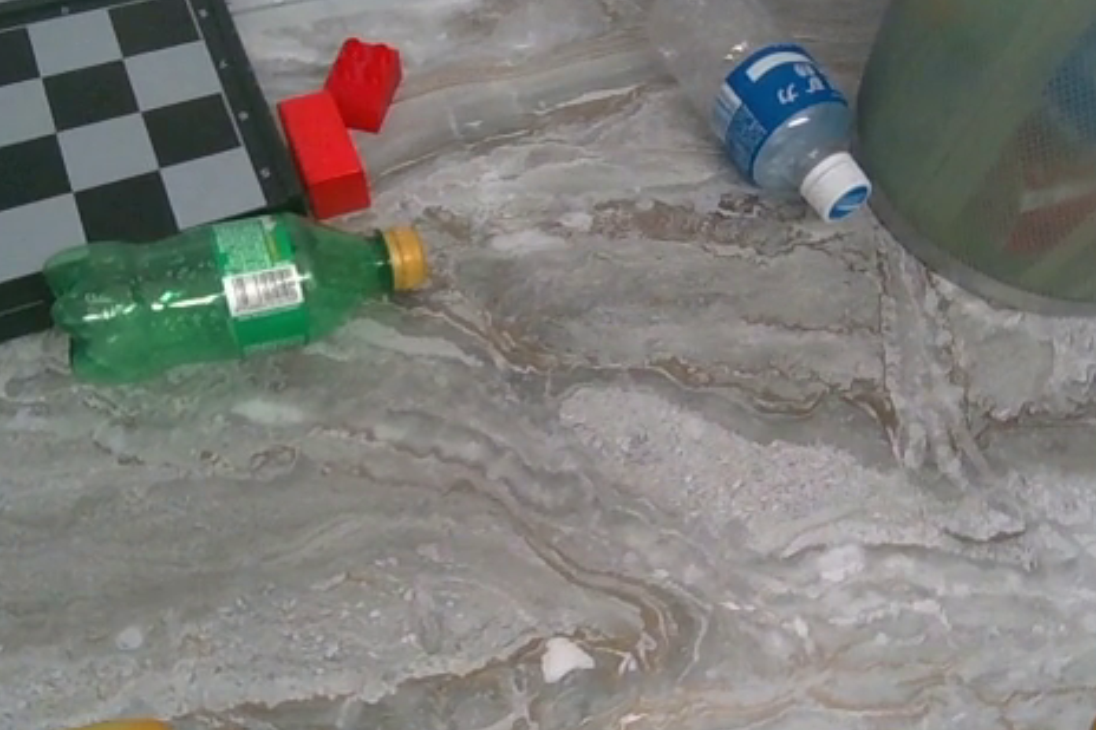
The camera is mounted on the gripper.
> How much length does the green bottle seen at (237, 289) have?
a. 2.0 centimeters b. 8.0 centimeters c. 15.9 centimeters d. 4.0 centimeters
c
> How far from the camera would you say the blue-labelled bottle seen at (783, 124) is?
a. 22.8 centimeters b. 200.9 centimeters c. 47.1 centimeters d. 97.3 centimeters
c
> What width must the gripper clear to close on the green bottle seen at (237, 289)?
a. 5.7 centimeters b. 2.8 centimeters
a
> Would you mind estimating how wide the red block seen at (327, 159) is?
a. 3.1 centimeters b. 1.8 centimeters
a
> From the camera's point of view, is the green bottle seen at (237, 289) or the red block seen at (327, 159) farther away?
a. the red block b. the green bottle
a
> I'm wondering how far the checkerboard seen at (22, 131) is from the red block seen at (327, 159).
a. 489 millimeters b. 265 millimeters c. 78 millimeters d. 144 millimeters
d
